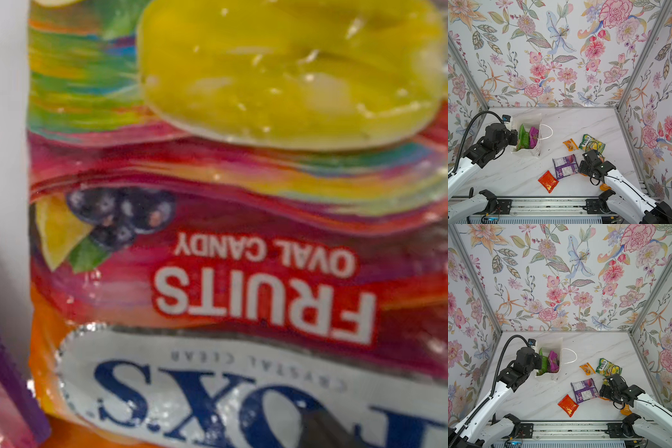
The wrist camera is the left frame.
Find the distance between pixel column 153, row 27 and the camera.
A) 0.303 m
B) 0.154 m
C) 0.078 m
C)
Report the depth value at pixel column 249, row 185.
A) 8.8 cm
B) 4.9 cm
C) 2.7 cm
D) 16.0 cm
A)
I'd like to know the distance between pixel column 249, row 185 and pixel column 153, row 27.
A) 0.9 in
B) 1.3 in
B)
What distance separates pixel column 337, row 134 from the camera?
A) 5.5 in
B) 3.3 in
B)
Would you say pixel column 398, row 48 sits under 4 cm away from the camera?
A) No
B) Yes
A)
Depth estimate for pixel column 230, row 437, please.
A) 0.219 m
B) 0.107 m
B)
